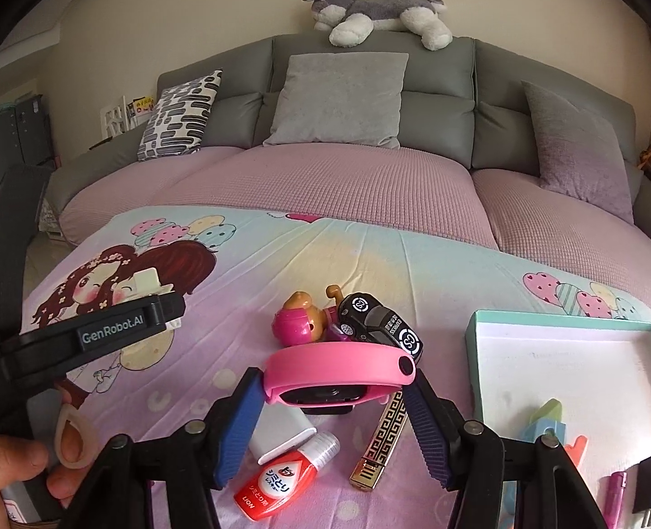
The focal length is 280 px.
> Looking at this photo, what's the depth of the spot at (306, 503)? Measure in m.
It's about 0.120m away.
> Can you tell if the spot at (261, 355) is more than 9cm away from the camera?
Yes
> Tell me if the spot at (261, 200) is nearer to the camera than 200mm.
No
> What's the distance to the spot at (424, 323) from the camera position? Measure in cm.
Roughly 22.8cm.
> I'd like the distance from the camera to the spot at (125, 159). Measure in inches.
Close to 42.4in.
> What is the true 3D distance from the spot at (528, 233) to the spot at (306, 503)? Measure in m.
I get 0.493m.
